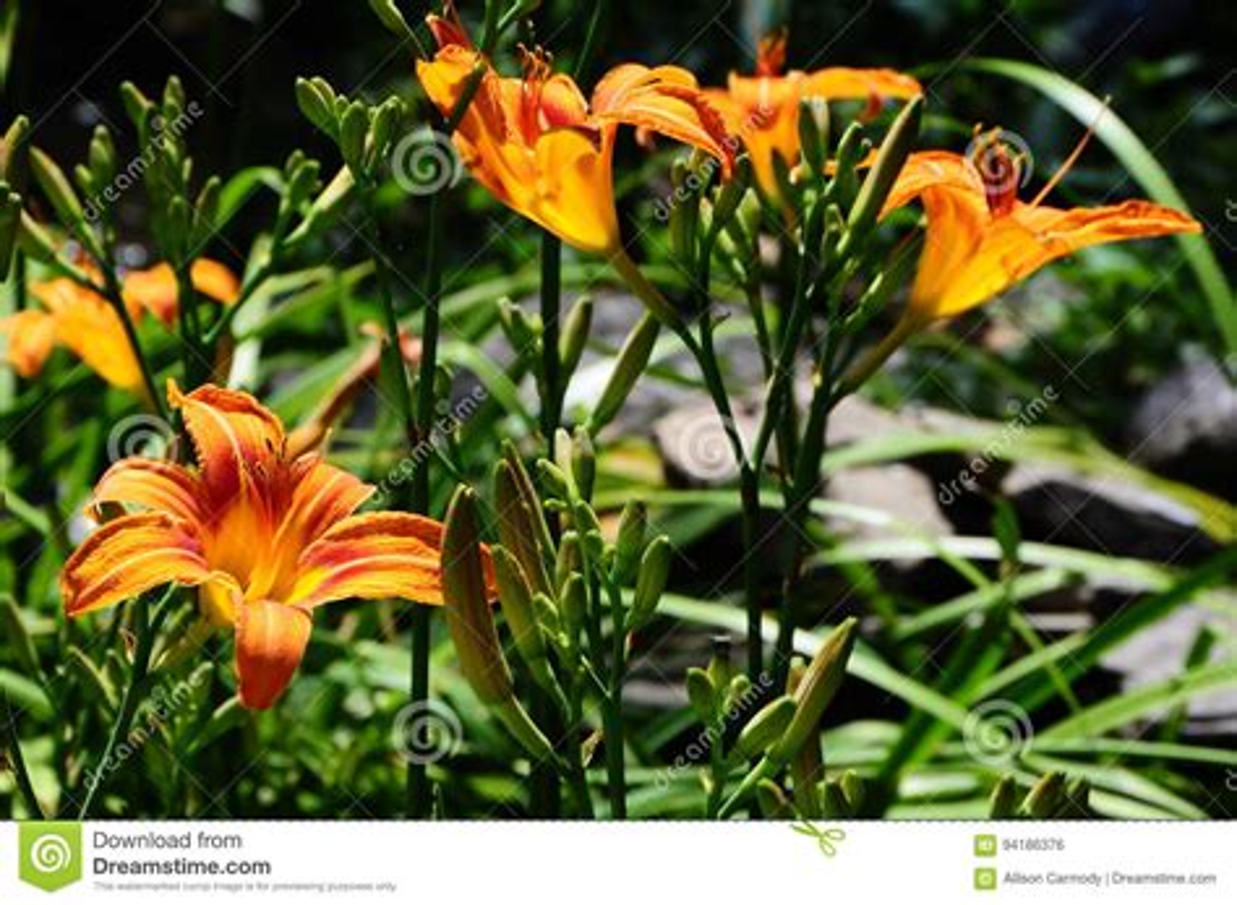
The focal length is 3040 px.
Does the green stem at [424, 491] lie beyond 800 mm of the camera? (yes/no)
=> yes
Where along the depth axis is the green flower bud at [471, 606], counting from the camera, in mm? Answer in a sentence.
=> The distance from the camera to the green flower bud at [471, 606] is 935 mm.
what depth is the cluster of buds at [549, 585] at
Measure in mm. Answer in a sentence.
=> The range from the camera to the cluster of buds at [549, 585] is 968 mm.
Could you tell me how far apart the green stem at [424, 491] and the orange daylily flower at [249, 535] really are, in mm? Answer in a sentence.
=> The Euclidean distance from the green stem at [424, 491] to the orange daylily flower at [249, 535] measures 59 mm.
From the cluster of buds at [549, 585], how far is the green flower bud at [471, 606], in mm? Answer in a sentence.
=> As the crow flies, the cluster of buds at [549, 585] to the green flower bud at [471, 606] is 41 mm.
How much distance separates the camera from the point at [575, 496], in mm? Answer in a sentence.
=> Looking through the camera, the point at [575, 496] is about 960 mm away.
